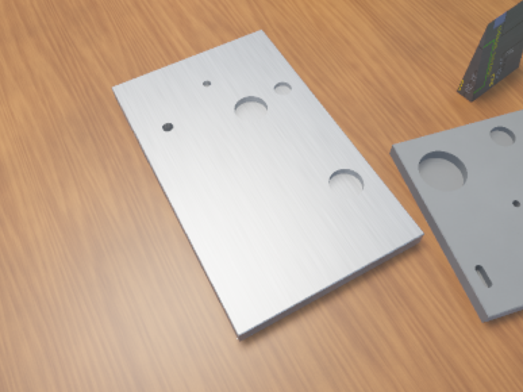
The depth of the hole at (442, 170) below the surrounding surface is 0.7 cm.
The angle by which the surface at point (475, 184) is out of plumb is 89°.
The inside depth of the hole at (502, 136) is 0.4 cm.
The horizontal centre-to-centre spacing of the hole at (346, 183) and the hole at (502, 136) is 9.4 cm.
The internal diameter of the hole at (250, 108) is 1.9 cm.
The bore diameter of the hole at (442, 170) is 2.6 cm.
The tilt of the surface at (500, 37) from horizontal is 78°.
